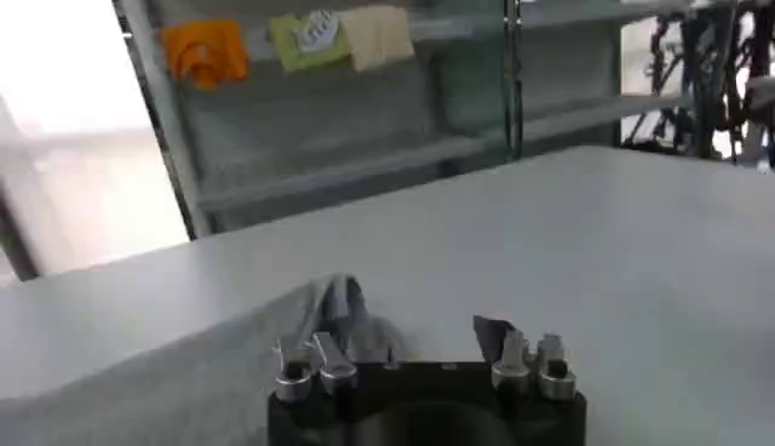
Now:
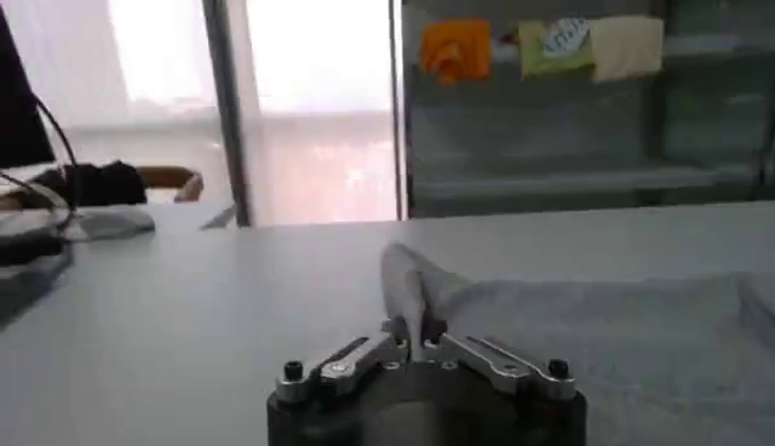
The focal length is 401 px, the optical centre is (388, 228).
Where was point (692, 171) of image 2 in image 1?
[465, 140]
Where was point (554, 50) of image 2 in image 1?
[310, 44]
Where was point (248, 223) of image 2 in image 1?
[35, 273]
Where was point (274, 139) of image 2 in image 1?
[43, 168]
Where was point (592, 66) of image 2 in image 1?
[351, 56]
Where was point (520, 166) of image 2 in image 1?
[318, 158]
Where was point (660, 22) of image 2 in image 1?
[402, 10]
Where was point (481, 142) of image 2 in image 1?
[282, 138]
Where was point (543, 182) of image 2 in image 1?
[332, 173]
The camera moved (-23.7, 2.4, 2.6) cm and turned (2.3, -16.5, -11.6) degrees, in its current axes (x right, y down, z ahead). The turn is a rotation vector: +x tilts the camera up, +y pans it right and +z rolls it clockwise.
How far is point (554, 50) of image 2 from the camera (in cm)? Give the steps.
Match in image 1: (310, 44)
Lens distortion: small
Corrected for the turn = (310, 44) rotated by (-2.3, 16.5, 11.6) degrees = (462, 63)
Shift in x = 462 − 554 = -92 px
Pixels from centre = 462 − 388 = 74 px
Depth = (focal length × move right − pixels from centre × move ahead) ÷ shift = (401 × (-23.7) − 74 × 2.6) ÷ (-92) = (-9503.7 − 192.4) ÷ (-92) = -9696.1 ÷ (-92) = 105.4 cm
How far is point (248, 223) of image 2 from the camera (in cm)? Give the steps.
Match in image 1: (35, 273)
Lens distortion: small
Corrected for the turn = (35, 273) rotated by (-2.3, 16.5, 11.6) degrees = (198, 231)
Shift in x = 198 − 248 = -50 px
Pixels from centre = 198 − 388 = -190 px
Depth = (focal length × move right − pixels from centre × move ahead) ÷ shift = (401 × (-23.7) − (-190) × 2.6) ÷ (-50) = (-9503.7 − (-494)) ÷ (-50) = -9009.7 ÷ (-50) = 180.2 cm
